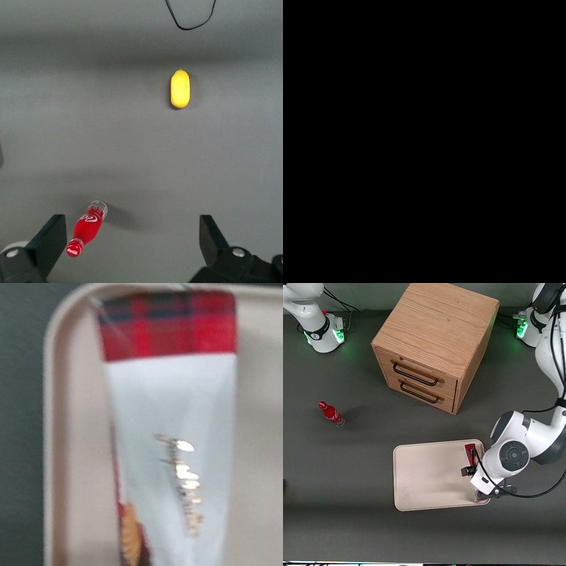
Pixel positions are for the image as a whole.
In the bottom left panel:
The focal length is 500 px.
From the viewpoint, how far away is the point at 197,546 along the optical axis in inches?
5.59

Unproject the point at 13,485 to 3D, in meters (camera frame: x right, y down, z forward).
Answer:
(-0.065, 0.032, 0.258)

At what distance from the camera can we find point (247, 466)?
0.851ft

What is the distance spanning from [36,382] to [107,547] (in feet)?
0.30

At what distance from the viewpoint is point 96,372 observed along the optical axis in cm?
24.7

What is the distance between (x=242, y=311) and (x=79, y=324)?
8.0cm

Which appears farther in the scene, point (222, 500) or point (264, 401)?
point (264, 401)

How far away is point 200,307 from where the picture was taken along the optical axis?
0.479ft

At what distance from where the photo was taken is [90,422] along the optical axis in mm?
252

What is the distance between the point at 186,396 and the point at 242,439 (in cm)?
12.5

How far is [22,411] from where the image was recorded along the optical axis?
0.25 meters

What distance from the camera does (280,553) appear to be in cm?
26.6

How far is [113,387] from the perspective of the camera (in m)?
0.15

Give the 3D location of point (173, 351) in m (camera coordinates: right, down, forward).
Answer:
(0.009, -0.020, 0.141)

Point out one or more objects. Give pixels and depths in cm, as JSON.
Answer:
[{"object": "box", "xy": [174, 526], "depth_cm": 14.4}]

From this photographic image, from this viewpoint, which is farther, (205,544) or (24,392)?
(24,392)

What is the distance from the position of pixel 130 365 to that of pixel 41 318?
119mm
